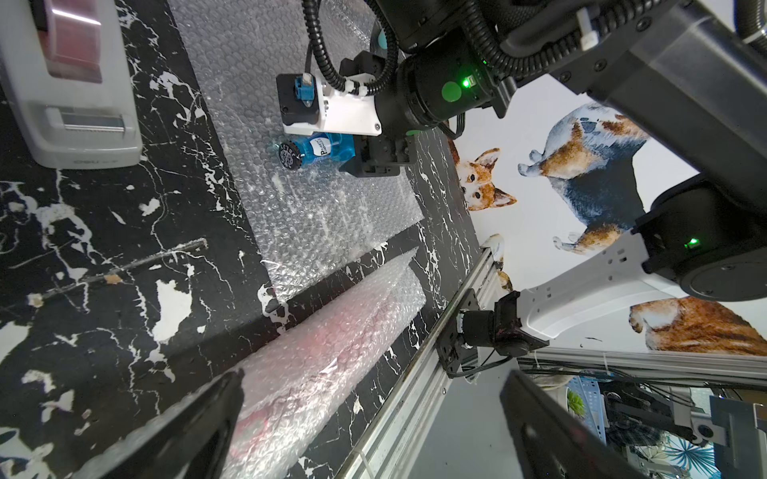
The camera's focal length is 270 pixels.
As seen in the photo, from the gripper the blue bottle is off to the left.
The vertical direction in the image that takes the gripper toward the blue bottle is up.
